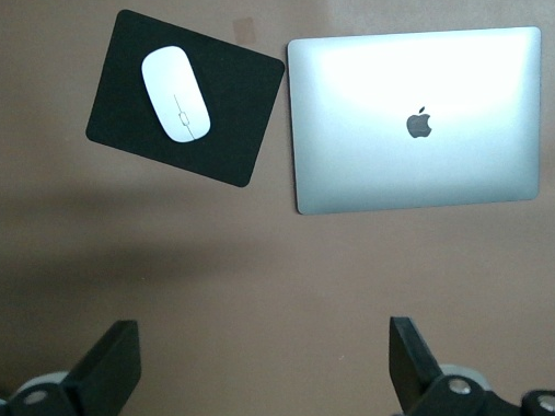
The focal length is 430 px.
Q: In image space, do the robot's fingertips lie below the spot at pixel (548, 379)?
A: No.
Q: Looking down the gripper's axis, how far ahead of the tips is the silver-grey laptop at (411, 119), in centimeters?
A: 35.8 cm.
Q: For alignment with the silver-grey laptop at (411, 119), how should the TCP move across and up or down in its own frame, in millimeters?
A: Right 152 mm, then up 89 mm.
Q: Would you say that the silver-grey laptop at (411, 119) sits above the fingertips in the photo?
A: Yes.
